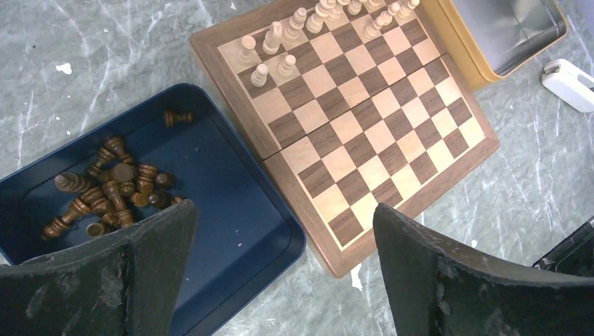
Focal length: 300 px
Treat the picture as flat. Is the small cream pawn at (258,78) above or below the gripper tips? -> Above.
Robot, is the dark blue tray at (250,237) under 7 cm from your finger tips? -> No.
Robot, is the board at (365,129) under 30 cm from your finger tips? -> Yes.
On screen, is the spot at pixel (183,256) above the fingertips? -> No.
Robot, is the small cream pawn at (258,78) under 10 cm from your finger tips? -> No.
